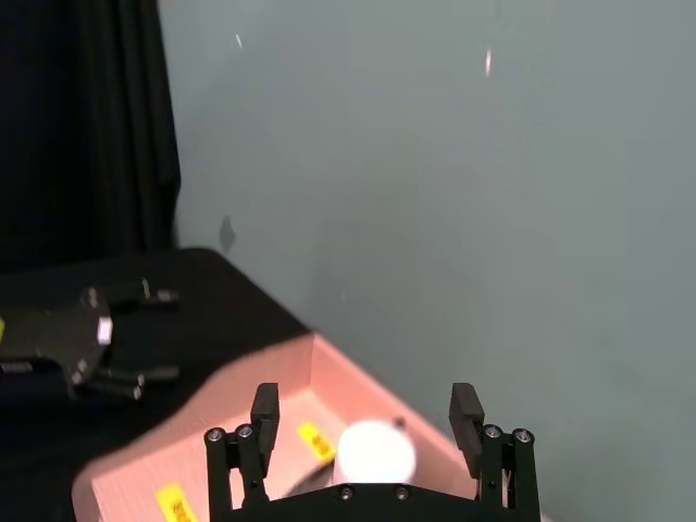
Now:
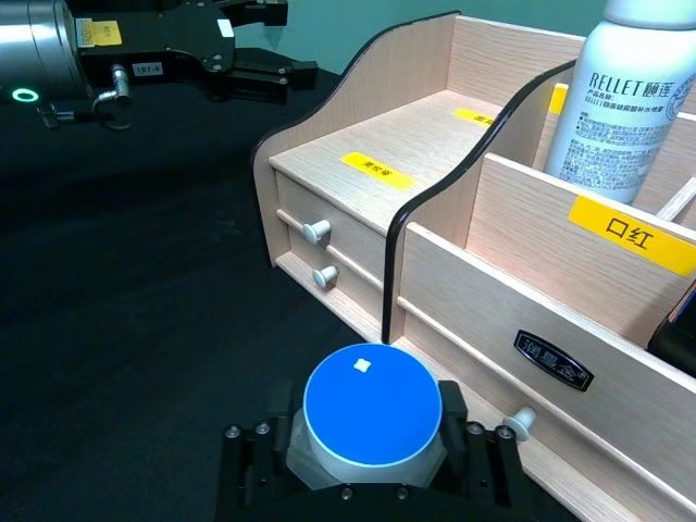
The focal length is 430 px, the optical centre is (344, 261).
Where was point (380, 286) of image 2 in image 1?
out of view
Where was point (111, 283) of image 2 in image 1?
out of view
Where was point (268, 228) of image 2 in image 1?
out of view
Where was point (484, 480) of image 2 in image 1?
on the gripper
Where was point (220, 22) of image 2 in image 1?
[101, 323]
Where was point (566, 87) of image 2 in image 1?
hidden
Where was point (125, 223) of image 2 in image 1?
out of view
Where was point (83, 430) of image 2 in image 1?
out of view
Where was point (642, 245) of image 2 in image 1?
out of view
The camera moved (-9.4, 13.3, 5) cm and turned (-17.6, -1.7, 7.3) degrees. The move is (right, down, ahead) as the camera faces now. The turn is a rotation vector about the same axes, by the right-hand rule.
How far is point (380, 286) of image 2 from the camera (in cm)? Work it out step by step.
Same point in image 1: out of view, so can't triangulate
Depth by eye ≈ 23.0 cm
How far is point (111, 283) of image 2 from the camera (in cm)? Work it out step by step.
Same point in image 1: out of view, so can't triangulate
Depth by eye ≈ 30.0 cm
